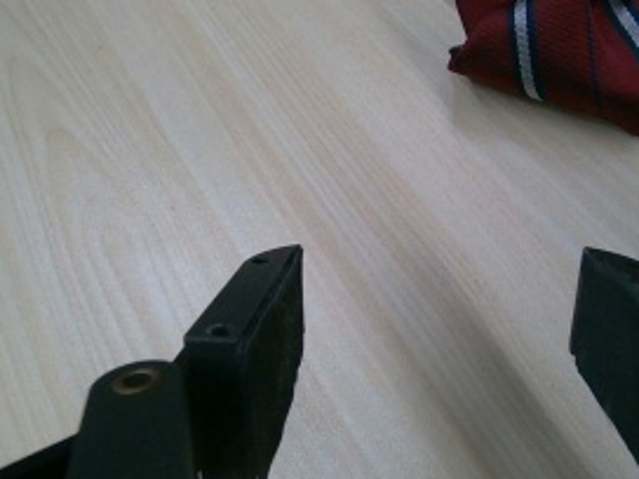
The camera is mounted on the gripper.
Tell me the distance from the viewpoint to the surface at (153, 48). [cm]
21.0 cm from the camera.
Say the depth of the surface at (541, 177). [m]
The depth is 0.153 m.
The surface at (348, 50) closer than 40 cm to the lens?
Yes
